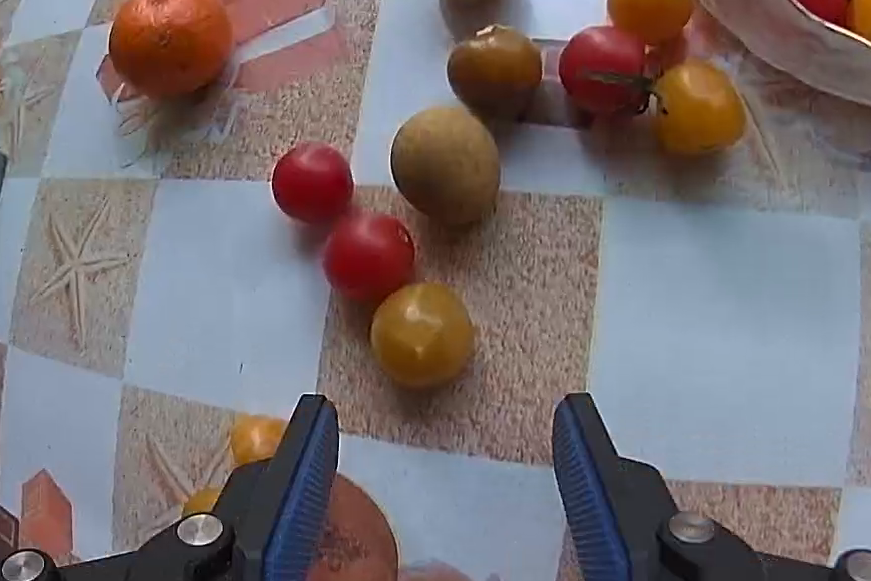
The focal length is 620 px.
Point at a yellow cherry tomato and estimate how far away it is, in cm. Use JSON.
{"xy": [423, 336], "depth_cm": 12.8}
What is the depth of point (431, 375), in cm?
13.1
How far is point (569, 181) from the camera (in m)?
0.146
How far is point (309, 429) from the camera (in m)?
0.102
